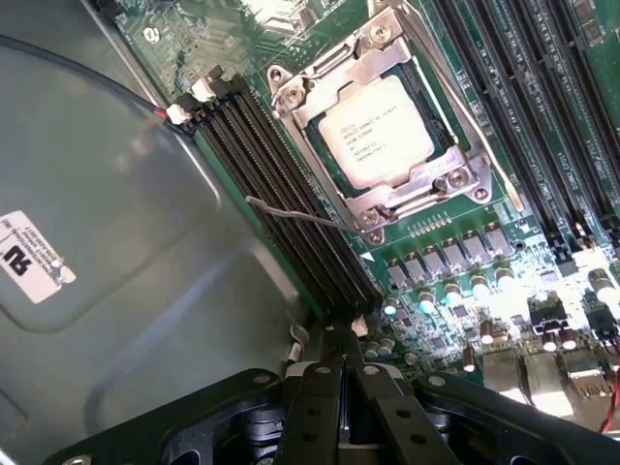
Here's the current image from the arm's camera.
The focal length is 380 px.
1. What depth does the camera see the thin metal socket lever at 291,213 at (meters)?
The thin metal socket lever at 291,213 sits about 0.211 meters away.
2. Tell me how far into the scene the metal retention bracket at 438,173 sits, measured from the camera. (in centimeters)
About 16.9 centimeters from the camera.
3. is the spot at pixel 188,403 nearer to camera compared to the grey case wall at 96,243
yes
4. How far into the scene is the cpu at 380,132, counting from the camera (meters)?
Roughly 0.170 meters.
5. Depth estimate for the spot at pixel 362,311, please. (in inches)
Maybe 8.5 inches.
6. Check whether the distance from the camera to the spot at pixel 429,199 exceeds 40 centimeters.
no
